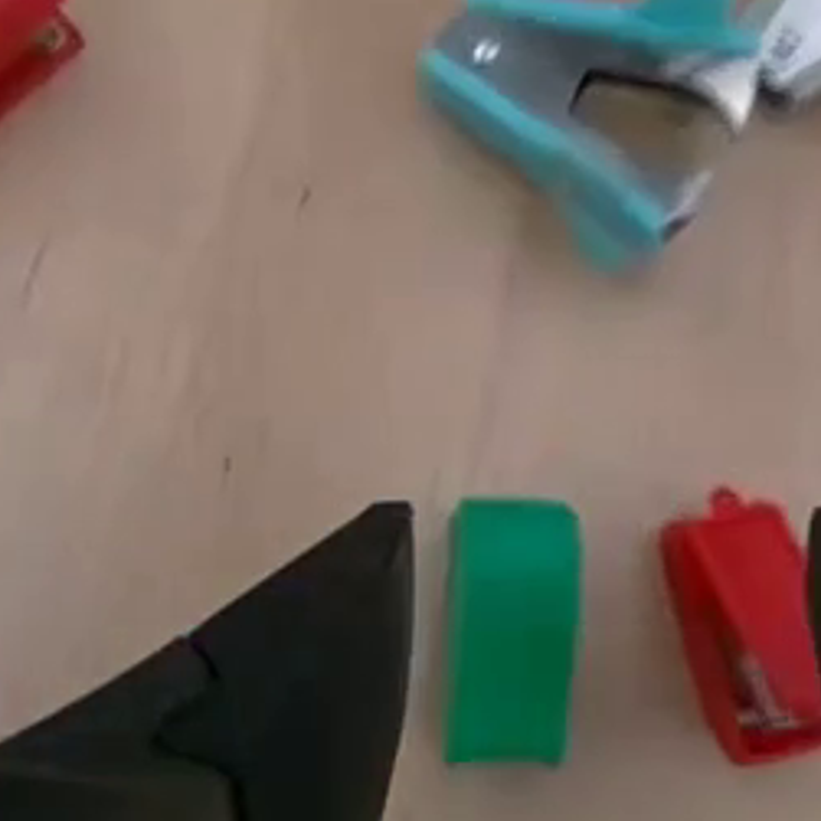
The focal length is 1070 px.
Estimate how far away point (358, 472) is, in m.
0.169
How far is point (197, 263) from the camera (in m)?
0.173
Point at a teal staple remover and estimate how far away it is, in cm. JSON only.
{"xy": [524, 80], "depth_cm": 17.9}
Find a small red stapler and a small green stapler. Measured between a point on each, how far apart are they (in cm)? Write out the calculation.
Small red stapler: at (740, 629), depth: about 15.2 cm
Small green stapler: at (515, 632), depth: about 14.9 cm
Difference across the image: about 3.2 cm
Depth difference = 15.2 - 14.9 = 0.3 cm
Total distance = sqrt(difference across the image^2 + depth difference^2) = sqrt(3.2^2 + 0.3^2) = 3.2 cm
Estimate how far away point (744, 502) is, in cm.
16.8
